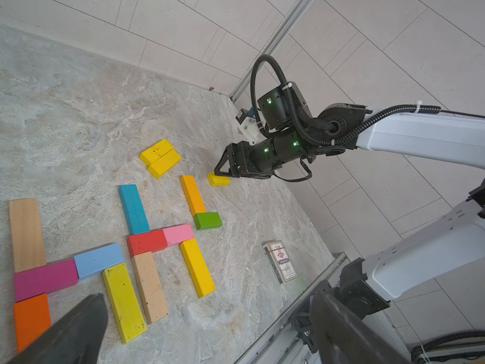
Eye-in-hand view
Compared with the jaws, the orange block is off to the left.
The approach depth from the fingertips to the orange block is about 82 millimeters.
